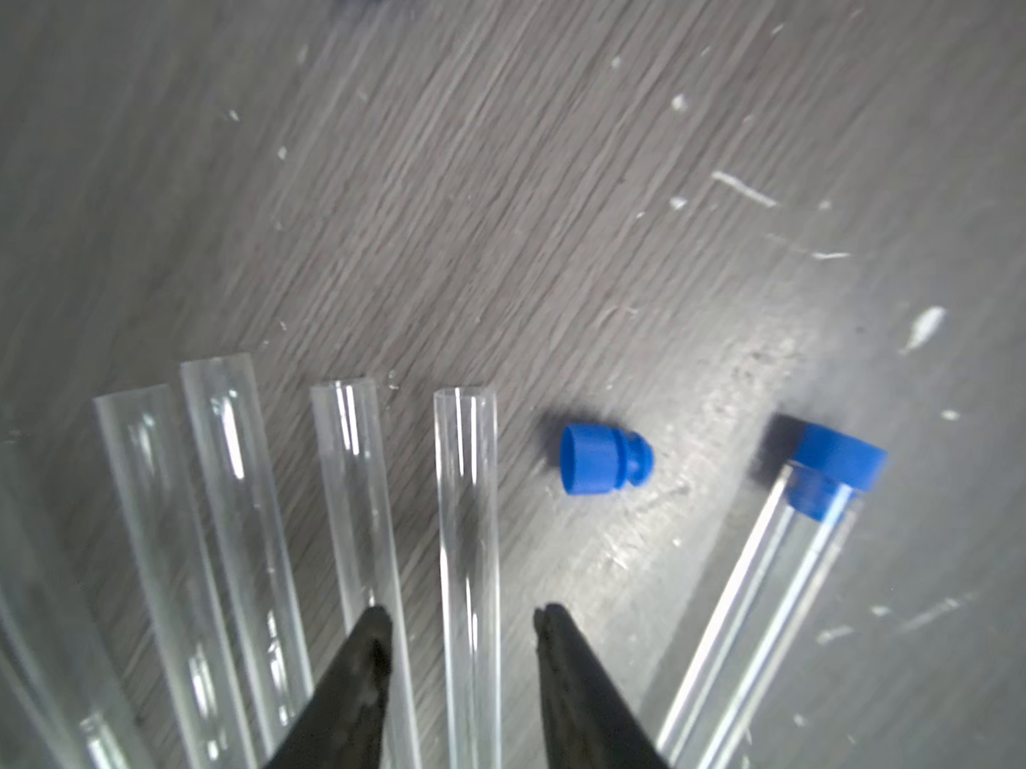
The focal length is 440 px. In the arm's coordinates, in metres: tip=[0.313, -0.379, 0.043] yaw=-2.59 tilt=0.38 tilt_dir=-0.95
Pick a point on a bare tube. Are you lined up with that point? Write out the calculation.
Bare tube: at (465, 523)
Where the gripper would land: (452, 574)
Error right in the picture ~ 0.004 m
Error up in the picture ~ 0.014 m
Picture right, in the arm's axes = (cos(yaw), sin(yaw)) = (cos(-2.59), sin(-2.59)) = (-0.852, -0.524)
Picture up, in the arm's axes = (-sin(yaw), cos(yaw)) = (0.524, -0.852)
Move = error right * picture right + error up * picture up = 0.004 * (-0.852, -0.524) + 0.014 * (0.524, -0.852) = (0.004, -0.014) m
Target = tip + move = (0.313, -0.379) + (0.004, -0.014) = (0.317, -0.393) m
Length of the move = sqrt(0.004**2 + (-0.014)**2) = 0.015 m
Lined up (within 0.02 m)? 0.015 < 0.02, so yes
